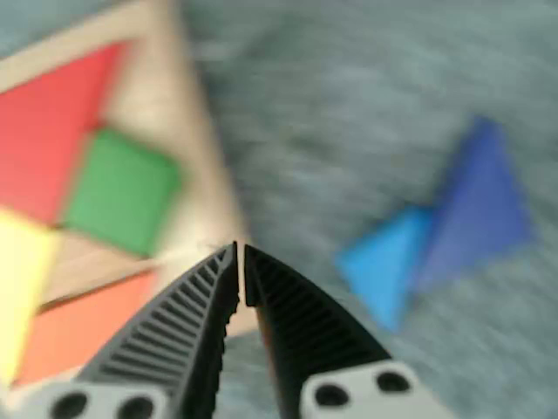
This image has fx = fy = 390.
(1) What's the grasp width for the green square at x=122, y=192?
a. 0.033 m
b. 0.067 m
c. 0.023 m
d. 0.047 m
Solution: a
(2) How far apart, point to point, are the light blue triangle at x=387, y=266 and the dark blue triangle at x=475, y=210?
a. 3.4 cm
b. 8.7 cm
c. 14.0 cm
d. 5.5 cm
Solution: a
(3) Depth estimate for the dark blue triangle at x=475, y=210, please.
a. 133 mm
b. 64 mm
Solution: a
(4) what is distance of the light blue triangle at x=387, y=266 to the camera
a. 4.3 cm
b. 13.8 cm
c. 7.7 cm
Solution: b
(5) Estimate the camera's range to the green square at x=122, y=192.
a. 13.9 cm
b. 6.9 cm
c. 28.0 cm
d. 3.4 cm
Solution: a
